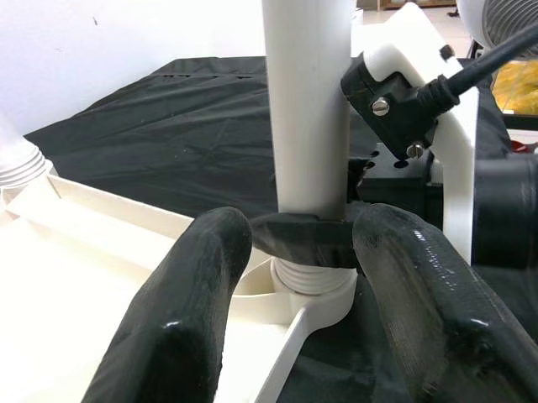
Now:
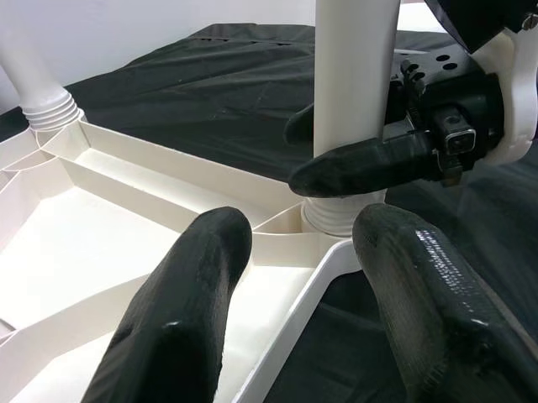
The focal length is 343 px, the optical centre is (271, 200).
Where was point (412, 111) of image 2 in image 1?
moved
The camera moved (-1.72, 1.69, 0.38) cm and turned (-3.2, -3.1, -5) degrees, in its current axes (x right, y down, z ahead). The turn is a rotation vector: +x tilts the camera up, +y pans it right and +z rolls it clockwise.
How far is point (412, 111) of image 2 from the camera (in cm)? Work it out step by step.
In image 1: it moved, so can't triangulate
Depth by eye ≈ 17.8 cm
